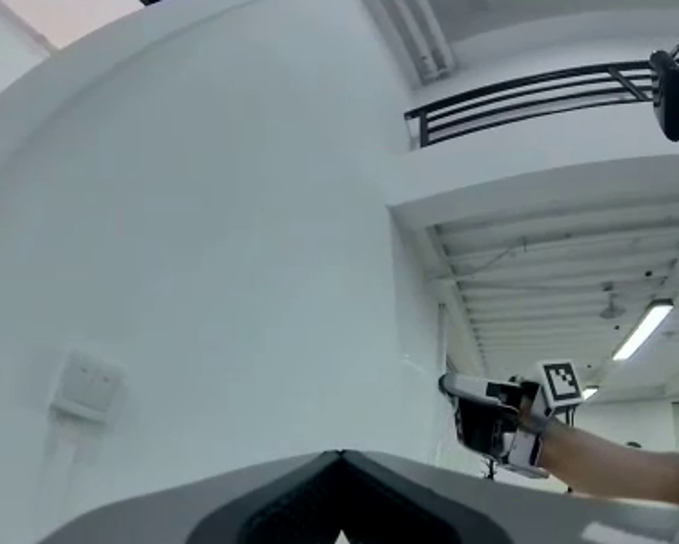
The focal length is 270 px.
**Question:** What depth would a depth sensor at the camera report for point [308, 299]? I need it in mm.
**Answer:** 786 millimeters.

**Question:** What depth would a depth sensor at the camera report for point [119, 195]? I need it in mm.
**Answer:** 406 millimeters.

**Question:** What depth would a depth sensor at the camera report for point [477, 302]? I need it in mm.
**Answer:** 2527 millimeters.

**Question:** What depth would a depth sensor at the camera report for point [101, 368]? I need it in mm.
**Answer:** 313 millimeters.

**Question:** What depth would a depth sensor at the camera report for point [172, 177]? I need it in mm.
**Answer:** 498 millimeters.

